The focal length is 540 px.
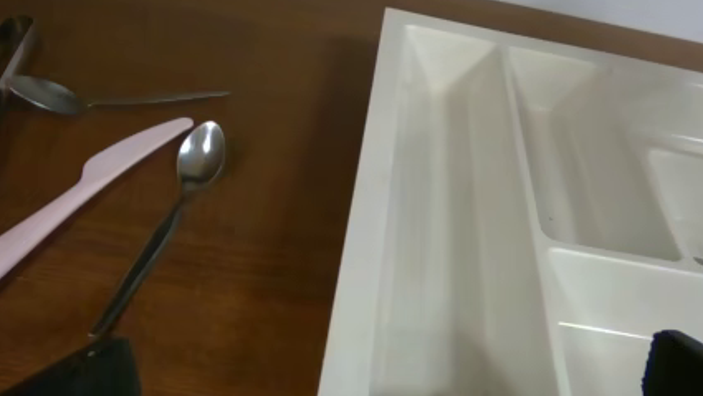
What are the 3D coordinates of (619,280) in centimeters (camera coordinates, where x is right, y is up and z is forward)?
(13.3, -4.1, 25.7)

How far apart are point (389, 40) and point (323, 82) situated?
72 millimetres

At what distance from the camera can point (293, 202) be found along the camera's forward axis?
32.0 cm

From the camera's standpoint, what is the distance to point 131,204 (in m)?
0.303

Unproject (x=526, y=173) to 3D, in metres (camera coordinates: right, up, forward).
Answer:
(0.097, 0.014, 0.291)

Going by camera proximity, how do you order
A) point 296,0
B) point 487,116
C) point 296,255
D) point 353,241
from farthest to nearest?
1. point 296,0
2. point 487,116
3. point 296,255
4. point 353,241

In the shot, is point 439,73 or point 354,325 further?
point 439,73

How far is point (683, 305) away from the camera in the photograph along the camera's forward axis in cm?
26.3

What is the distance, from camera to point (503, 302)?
26.4 cm

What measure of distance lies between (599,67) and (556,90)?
3.6 centimetres

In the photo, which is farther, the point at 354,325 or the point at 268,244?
the point at 268,244

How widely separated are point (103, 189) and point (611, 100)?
33.4 cm

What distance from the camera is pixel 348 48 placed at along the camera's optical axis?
45.6 cm

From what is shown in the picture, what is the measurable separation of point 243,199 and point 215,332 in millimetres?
86

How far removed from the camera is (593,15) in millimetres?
584

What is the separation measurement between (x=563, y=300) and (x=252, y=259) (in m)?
0.162

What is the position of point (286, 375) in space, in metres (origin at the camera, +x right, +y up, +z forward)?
(-0.028, -0.078, 0.245)

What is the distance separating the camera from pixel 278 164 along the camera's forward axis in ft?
1.119

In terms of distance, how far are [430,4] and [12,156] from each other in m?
0.400

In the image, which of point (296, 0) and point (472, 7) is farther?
point (472, 7)

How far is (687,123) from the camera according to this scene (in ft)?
1.369

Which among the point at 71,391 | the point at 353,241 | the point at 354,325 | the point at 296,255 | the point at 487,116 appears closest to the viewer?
the point at 71,391

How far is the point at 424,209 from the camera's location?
1.086 ft
